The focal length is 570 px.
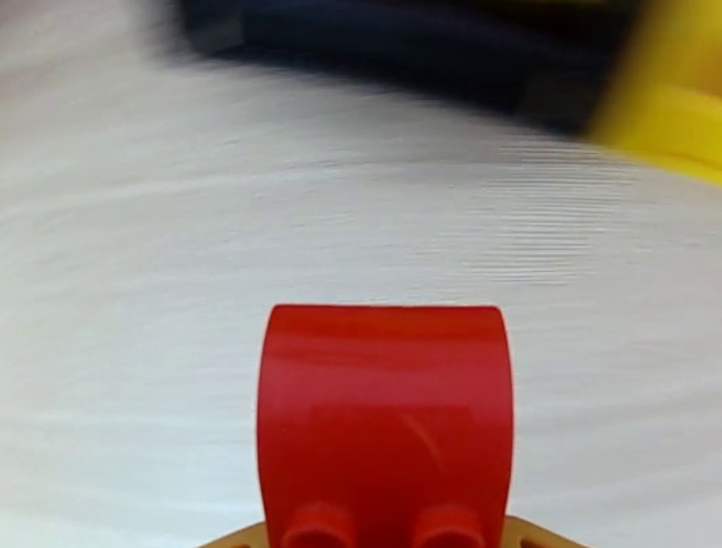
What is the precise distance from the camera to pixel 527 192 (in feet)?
0.566

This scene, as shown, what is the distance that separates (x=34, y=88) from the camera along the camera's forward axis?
0.589 ft

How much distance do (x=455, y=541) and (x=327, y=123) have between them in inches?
5.39

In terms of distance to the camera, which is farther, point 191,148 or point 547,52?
point 191,148

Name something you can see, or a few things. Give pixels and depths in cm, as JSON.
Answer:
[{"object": "red lego", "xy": [384, 436], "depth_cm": 6.6}]

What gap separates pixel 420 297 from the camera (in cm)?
18.2

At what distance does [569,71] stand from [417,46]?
0.122 feet

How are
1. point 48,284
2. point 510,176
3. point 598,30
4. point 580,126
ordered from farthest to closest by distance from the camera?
point 48,284
point 510,176
point 580,126
point 598,30

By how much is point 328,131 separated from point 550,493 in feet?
0.493

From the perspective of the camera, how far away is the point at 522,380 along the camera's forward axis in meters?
0.185

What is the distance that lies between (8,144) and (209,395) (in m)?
0.126

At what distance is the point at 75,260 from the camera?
19.1 cm

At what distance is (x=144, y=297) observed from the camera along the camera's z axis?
19.1cm

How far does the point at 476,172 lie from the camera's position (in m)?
0.173

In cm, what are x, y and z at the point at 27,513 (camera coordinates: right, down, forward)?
(-16.3, 11.7, 22.1)

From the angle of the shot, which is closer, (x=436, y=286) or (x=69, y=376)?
(x=436, y=286)

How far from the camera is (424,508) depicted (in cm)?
6.6

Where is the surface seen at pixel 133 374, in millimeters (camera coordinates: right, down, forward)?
(-85, 37, 198)
